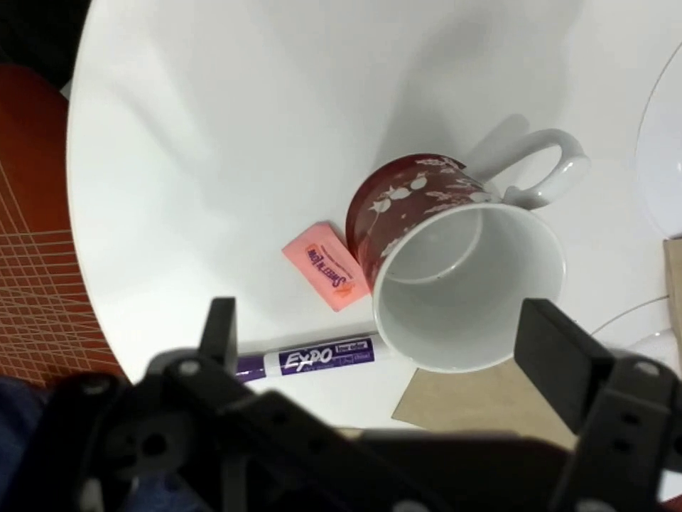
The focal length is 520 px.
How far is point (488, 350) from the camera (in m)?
0.275
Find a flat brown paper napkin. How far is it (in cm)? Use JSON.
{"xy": [479, 397], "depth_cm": 39.5}
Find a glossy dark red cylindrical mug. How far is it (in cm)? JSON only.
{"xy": [457, 256], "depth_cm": 34.1}
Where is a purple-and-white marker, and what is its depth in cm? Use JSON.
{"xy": [320, 358], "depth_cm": 35.5}
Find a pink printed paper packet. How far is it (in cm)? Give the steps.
Location: (325, 267)
Edges: (309, 282), (349, 253)
Apparent size = √((349 - 309)² + (282 - 253)²) = 49 px
Real size ≈ 3.3 cm
Depth = focal length · real size / apparent size = 520 · 3.3 / 49 = 35.0 cm
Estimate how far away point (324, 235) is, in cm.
32.5
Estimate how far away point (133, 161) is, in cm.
30.2
